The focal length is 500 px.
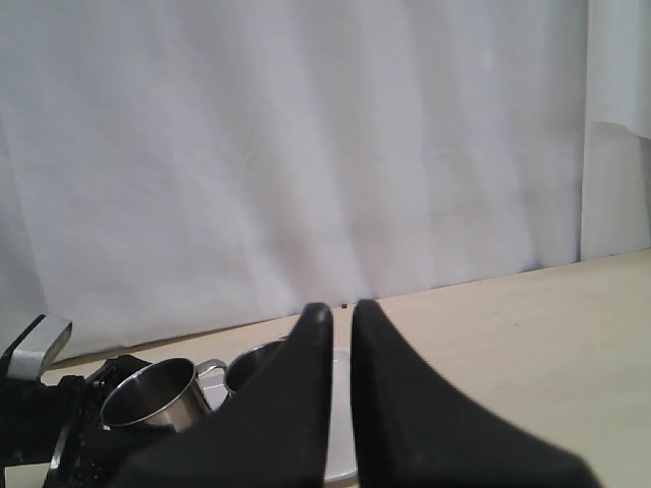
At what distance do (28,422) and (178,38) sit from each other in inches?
18.06

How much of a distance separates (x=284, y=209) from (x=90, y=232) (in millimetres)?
263

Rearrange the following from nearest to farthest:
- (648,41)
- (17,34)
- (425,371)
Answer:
(425,371) < (17,34) < (648,41)

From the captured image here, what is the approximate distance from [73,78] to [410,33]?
426 millimetres

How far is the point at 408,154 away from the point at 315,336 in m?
0.62

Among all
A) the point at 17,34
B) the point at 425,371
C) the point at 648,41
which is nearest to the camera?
the point at 425,371

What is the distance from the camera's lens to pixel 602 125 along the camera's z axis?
0.71 m

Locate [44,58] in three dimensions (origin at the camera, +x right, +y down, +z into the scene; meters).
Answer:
(-0.341, -0.201, 0.615)

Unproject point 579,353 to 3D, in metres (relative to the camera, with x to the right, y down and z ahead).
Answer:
(0.270, 0.138, 0.538)

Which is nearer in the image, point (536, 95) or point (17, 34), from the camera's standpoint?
point (17, 34)

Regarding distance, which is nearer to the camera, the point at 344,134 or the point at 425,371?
the point at 425,371

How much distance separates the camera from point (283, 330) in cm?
70.4

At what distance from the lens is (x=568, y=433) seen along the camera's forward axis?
1.418 feet

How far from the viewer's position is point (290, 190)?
2.280ft

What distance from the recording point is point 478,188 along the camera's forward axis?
2.371ft

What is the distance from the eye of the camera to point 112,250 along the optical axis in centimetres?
69.4

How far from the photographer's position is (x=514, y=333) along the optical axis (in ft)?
1.95

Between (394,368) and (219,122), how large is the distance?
614 millimetres

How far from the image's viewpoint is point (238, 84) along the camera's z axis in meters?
0.65

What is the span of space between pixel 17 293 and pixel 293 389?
752 millimetres

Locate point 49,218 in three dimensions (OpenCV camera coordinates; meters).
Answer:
(-0.367, -0.007, 0.673)

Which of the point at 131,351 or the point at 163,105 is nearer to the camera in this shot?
the point at 163,105

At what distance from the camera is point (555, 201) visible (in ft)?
2.43
